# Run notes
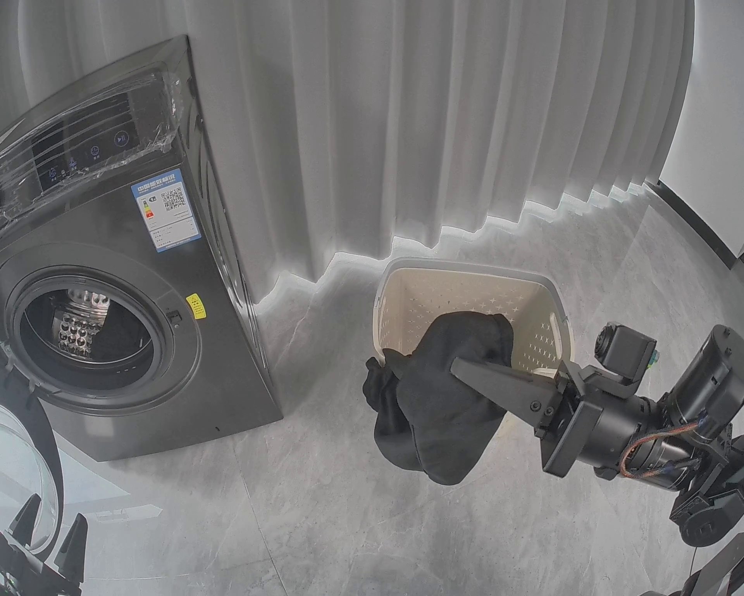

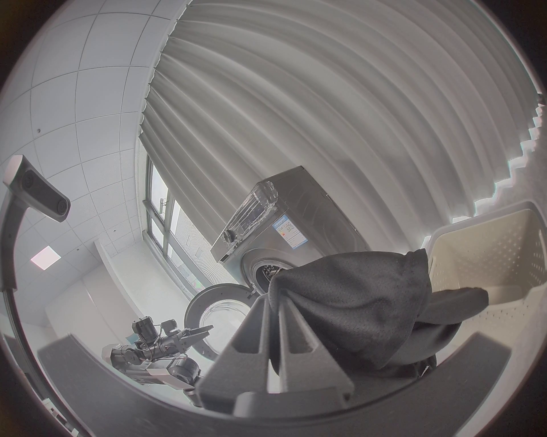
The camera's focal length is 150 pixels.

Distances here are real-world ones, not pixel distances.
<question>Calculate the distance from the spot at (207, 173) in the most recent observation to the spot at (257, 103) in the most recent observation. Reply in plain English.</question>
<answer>Roughly 67.6 cm in a straight line.</answer>
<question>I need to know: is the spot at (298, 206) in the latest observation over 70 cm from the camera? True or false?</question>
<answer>false</answer>
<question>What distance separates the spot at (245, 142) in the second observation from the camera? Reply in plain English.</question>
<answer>Roughly 88.3 cm.</answer>
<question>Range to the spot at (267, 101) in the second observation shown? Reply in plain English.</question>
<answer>Its depth is about 72.3 cm.</answer>
